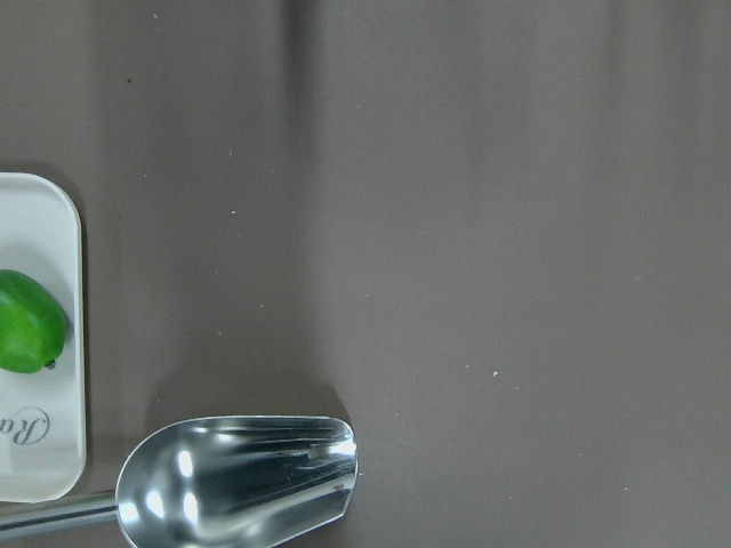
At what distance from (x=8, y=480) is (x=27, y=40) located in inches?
11.67

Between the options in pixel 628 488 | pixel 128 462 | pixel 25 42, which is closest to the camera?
pixel 128 462

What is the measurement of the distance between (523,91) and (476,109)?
1.20 inches

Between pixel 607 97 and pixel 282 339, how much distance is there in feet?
0.847

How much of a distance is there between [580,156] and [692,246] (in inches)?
3.65

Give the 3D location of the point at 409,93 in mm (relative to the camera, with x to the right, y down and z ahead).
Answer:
(27, -113, 332)

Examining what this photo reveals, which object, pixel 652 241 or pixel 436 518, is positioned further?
pixel 436 518

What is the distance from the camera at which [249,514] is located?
341 mm

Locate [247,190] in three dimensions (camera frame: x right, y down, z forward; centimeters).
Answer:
(-7.7, -5.3, 34.2)

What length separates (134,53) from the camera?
0.333m

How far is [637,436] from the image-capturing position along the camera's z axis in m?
0.354

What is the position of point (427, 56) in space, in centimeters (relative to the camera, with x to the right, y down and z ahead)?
(3.8, -13.4, 32.9)

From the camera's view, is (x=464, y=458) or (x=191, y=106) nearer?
(x=191, y=106)

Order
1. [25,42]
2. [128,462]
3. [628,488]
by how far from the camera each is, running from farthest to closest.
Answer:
1. [628,488]
2. [25,42]
3. [128,462]

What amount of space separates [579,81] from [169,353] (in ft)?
1.043

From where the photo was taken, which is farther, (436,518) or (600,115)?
(436,518)

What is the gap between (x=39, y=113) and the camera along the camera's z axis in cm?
33.9

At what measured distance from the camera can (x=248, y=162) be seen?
0.339 metres

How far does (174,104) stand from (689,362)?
0.374 metres

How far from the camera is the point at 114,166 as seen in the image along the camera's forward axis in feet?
1.122

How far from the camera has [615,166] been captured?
1.094ft

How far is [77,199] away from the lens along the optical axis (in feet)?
1.132

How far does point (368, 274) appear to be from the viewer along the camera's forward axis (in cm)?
34.6
